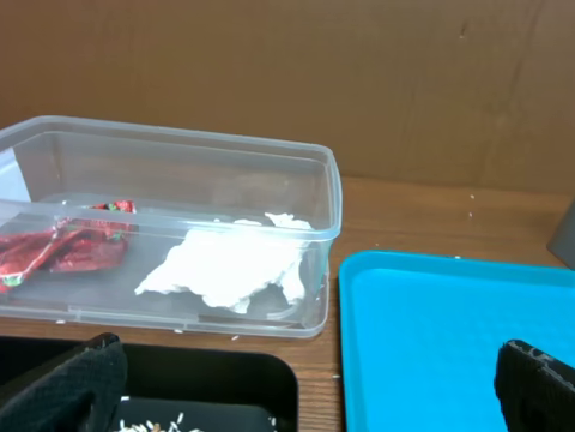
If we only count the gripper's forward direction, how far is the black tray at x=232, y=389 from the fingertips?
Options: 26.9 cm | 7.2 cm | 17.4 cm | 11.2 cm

11.2 cm

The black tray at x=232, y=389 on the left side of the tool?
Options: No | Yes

Yes

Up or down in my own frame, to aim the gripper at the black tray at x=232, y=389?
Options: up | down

down

